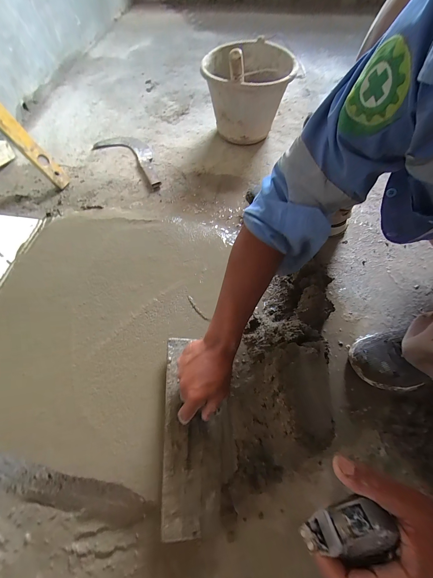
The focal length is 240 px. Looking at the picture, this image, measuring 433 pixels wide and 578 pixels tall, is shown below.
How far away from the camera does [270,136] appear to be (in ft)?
2.78

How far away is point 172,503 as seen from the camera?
367mm

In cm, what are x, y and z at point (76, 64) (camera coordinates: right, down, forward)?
(-64.6, -103.3, 110.0)

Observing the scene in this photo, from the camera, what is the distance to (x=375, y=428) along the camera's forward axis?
456mm

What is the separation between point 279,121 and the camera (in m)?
0.89

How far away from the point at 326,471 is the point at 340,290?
0.38 metres

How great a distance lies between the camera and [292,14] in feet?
4.23

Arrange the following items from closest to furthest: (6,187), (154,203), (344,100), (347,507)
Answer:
(347,507)
(344,100)
(154,203)
(6,187)

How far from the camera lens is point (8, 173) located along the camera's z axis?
32.70 inches

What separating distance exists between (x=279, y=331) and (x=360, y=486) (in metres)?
0.27

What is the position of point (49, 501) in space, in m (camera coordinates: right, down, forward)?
(-0.291, 0.370, 0.416)

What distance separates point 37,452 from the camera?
1.400 ft

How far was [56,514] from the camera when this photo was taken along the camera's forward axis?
1.345 ft

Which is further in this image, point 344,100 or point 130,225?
point 130,225

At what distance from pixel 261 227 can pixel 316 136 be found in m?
0.12

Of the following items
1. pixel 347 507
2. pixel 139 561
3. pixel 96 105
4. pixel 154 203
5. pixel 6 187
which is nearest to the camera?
pixel 347 507

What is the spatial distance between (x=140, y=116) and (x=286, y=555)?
4.332 ft

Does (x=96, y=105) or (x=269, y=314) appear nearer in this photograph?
(x=269, y=314)

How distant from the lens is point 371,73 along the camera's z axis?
0.671 ft

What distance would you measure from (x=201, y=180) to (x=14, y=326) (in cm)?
63.9

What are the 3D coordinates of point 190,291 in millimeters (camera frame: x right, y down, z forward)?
(-62, 6, 560)
